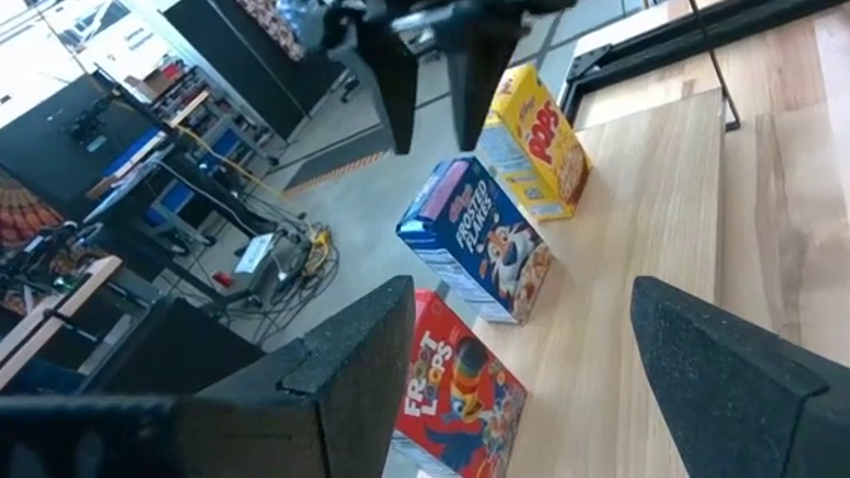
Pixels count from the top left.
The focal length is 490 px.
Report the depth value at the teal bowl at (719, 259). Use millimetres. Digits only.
not in this picture
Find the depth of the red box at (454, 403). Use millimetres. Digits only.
280
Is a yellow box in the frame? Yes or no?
yes
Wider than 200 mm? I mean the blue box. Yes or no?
no
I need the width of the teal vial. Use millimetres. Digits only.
not visible
